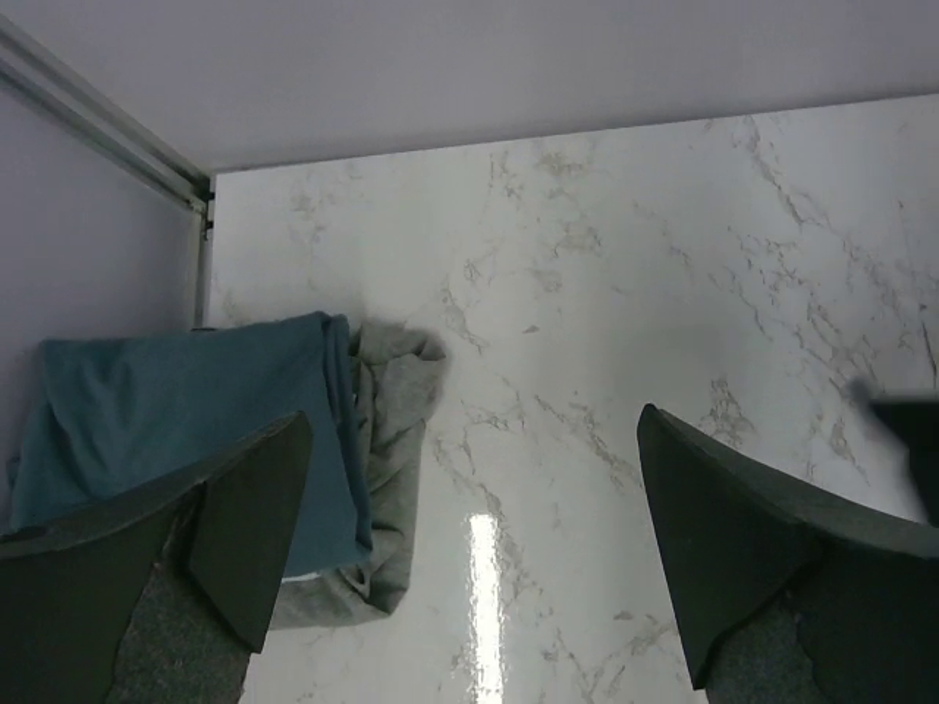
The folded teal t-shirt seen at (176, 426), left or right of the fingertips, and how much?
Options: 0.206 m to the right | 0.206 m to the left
0.206 m to the left
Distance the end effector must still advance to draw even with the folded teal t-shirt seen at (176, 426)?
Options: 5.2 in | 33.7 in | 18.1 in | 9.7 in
5.2 in
